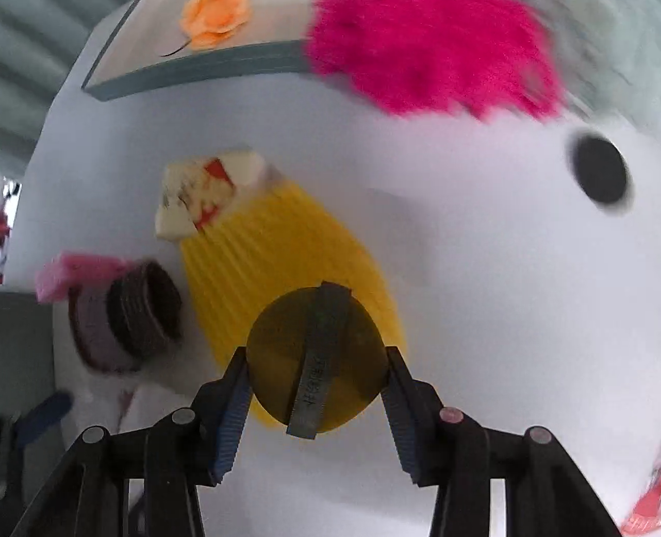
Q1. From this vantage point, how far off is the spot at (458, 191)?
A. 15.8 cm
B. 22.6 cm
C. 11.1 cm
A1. A. 15.8 cm

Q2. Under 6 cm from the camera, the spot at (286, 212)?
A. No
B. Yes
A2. A. No

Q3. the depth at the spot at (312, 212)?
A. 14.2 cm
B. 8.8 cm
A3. A. 14.2 cm

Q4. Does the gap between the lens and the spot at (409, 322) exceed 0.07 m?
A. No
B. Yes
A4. B. Yes

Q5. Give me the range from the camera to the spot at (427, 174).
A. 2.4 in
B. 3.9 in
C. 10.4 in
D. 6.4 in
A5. D. 6.4 in

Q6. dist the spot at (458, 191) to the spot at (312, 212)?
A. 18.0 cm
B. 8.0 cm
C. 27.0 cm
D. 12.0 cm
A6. B. 8.0 cm

